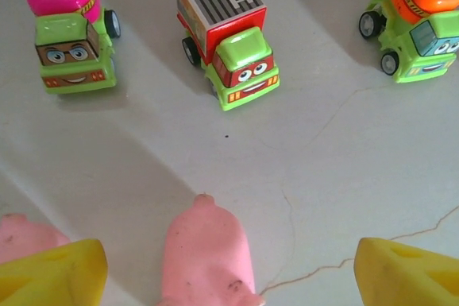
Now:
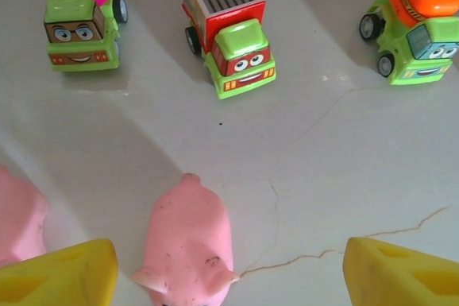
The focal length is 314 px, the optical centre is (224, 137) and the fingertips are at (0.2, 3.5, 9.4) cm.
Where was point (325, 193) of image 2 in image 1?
[339, 200]
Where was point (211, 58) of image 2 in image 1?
[213, 69]
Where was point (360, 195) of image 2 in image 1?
[374, 199]
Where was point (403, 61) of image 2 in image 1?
[407, 59]
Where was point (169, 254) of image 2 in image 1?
[190, 282]
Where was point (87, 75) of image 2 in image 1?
[84, 96]
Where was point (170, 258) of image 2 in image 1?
[191, 287]
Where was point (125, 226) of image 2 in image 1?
[138, 252]
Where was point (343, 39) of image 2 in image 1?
[343, 39]
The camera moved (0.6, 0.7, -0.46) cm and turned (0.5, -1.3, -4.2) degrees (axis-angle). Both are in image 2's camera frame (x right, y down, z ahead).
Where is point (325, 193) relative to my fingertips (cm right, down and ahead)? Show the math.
In image 1: (339, 200)
Lens distortion: small
Without the rotation = (339, 200) rotated by (-0.5, 1.3, 4.2) degrees = (342, 212)
Disparity in y = 212 - 193 = 19 px
Pixels from centre = 212 - 137 = 75 px
Depth = (focal length * move down - pixels from centre * move ahead) / disparity = (314 * 0.7 - 75 * (-0.46)) / 19 = (219.8 - (-34.5)) / 19 = 254.3 / 19 = 13.4 cm
Right of the camera = (x - centre x) * depth / focal length = (325 - 224) * 13.4 / 314 = 4.3 cm
Down from the camera = (y - centre y) * depth / focal length = (193 - 137) * 13.4 / 314 = 2.4 cm
Offset = (right, down, depth) - fingertips = (4.3, 2.4, 13.4) - (0.2, 3.5, 9.4) = (4.1, -1.1, 4.0) cm
Would closing now pinch that exact spot? no
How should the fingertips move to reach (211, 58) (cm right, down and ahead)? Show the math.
In image 1: (213, 69)
Lens distortion: small
Without the rotation = (213, 69) rotated by (-0.5, 1.3, 4.2) degrees = (225, 72)
Disparity in x = 225 - 211 = 14 px
Pixels from centre = 225 - 224 = 1 px
Depth = (focal length * move right - pixels from centre * move ahead) / disparity = (314 * 0.6 - 1 * (-0.46)) / 14 = (188.4 - (-0.46)) / 14 = 188.86 / 14 = 13.5 cm
Right of the camera = (x - centre x) * depth / focal length = (211 - 224) * 13.5 / 314 = -0.6 cm
Down from the camera = (y - centre y) * depth / focal length = (58 - 137) * 13.5 / 314 = -3.4 cm
Offset = (right, down, depth) - fingertips = (-0.6, -3.4, 13.5) - (0.2, 3.5, 9.4) = (-0.8, -6.9, 4.1) cm
Would closing now pinch that exact spot? no
